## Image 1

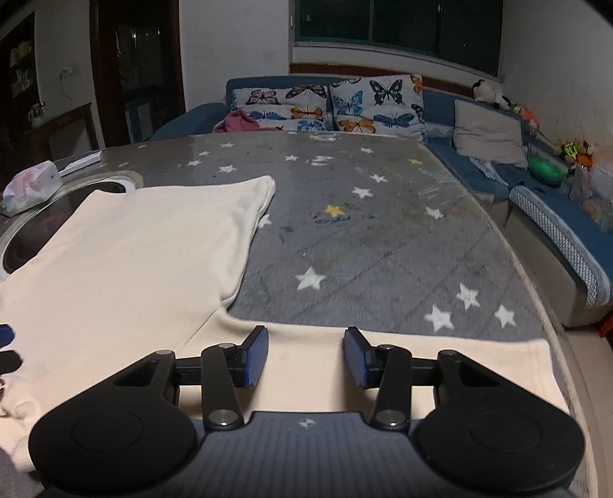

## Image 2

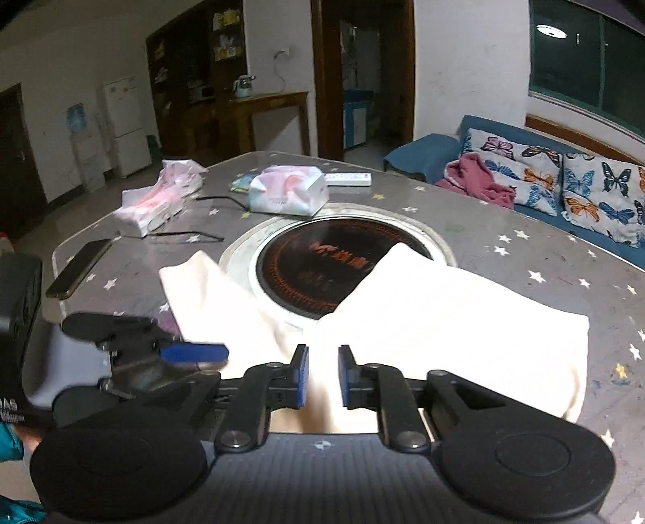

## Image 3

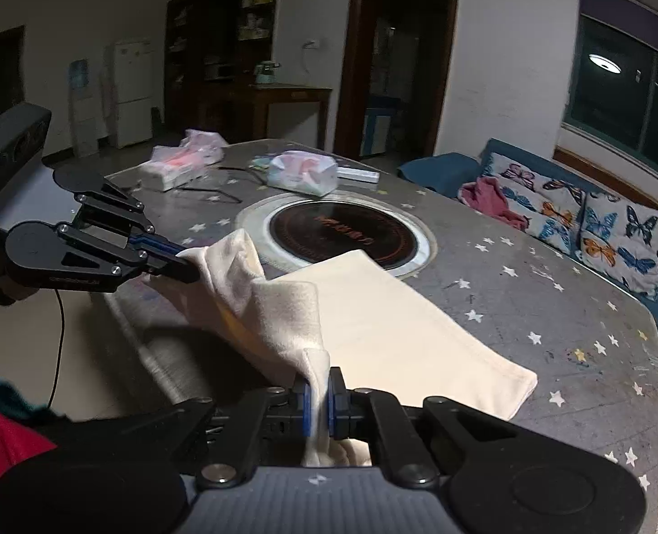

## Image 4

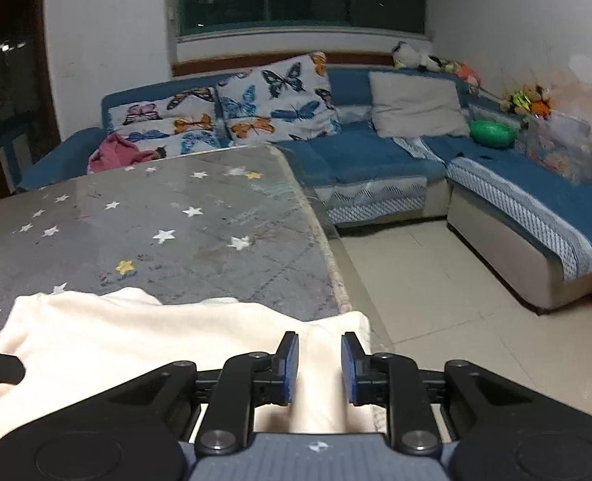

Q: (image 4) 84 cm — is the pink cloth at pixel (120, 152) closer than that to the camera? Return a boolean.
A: False
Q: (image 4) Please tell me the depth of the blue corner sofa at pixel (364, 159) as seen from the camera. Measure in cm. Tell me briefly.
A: Its depth is about 146 cm.
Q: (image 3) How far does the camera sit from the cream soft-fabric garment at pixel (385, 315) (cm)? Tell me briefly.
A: The cream soft-fabric garment at pixel (385, 315) sits about 36 cm away.
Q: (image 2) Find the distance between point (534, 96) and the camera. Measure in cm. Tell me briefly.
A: The camera is 147 cm from point (534, 96).
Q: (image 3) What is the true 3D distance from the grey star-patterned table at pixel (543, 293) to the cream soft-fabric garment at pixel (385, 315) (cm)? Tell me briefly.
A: The distance is about 30 cm.
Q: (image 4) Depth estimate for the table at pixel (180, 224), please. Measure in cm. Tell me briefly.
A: 36 cm, roughly.
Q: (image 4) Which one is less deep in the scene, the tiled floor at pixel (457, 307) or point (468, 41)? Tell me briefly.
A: The tiled floor at pixel (457, 307) is nearer the lens.
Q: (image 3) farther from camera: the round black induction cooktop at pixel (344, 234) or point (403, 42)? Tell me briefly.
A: That's point (403, 42).
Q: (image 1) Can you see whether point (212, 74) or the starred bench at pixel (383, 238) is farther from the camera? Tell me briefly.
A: That would be point (212, 74).
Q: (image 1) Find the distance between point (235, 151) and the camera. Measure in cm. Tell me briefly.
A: It's roughly 44 cm from the lens.
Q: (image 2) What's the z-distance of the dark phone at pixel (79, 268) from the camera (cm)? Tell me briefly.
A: I'd say 38 cm.
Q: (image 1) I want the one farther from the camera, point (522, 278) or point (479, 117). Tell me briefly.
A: point (479, 117)
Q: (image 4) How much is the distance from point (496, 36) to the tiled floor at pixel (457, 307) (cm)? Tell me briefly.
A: approx 186 cm
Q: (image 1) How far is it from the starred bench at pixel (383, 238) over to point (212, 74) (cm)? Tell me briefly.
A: Straight line: 204 cm.
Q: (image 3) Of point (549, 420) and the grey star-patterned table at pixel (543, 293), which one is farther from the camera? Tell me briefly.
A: The grey star-patterned table at pixel (543, 293), by depth.
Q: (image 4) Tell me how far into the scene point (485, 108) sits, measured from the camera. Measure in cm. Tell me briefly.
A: Depth: 174 cm.
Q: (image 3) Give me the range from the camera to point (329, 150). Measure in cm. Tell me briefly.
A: I'd estimate 270 cm.
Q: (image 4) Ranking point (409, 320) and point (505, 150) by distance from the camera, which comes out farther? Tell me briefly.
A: Farther: point (505, 150)
